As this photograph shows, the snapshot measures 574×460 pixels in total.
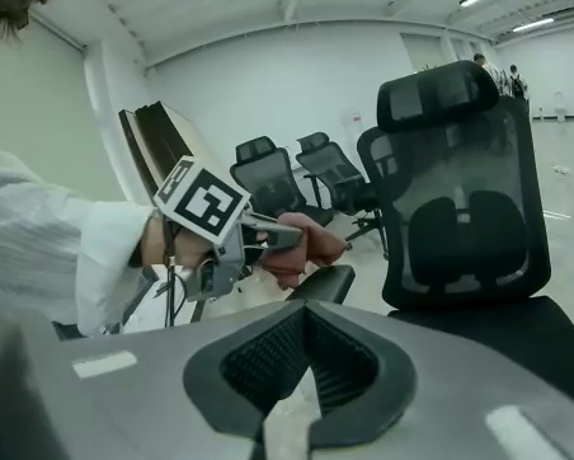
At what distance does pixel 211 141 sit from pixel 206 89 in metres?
0.72

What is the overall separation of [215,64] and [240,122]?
920 mm

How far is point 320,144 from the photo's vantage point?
172.5 cm

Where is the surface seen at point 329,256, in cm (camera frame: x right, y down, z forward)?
(7.4, 4.7, 33.2)

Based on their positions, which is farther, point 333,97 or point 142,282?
point 333,97

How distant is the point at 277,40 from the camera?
1.95 meters

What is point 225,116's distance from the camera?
2218 millimetres

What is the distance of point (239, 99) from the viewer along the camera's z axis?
217.5 cm

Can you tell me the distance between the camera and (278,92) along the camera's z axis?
220.8 centimetres

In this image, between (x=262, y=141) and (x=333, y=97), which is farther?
(x=333, y=97)

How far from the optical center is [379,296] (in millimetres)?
1075

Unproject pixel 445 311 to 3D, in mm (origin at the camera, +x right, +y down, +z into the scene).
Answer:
(420, 239, 411)

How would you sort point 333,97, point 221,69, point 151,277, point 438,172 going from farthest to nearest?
point 333,97 > point 221,69 > point 151,277 > point 438,172

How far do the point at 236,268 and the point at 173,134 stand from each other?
1.78 metres

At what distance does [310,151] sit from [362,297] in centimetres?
131.7

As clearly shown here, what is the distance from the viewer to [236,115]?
2234 millimetres

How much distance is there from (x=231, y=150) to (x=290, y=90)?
1.15m

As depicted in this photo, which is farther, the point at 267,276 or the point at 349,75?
the point at 349,75

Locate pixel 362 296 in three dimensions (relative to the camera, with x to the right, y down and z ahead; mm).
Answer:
(465, 430, 1136)

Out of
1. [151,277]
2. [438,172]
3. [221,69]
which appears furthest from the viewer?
[221,69]

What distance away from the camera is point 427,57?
2.33 m

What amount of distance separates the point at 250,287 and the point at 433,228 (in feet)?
5.24

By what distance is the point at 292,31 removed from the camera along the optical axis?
1.92 m
